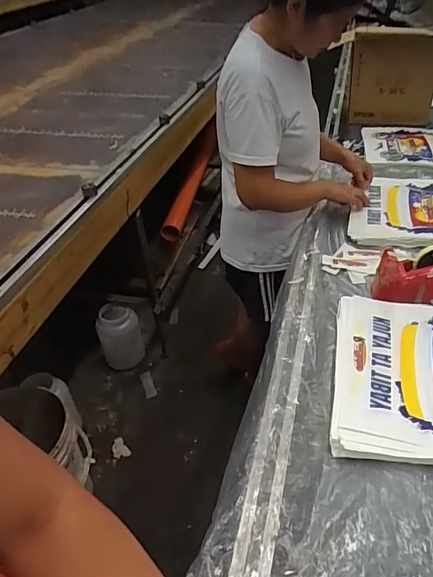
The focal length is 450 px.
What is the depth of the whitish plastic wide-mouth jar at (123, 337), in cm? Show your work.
Opposite edges: (108, 303), (126, 370)
True span ≈ 26.8 cm
Span in pixels = √((126 − 108)² + (370 − 303)²) = 69 px
Depth = focal length × true span ÷ span in pixels = 450 × 26.8 ÷ 69 = 174.8 cm
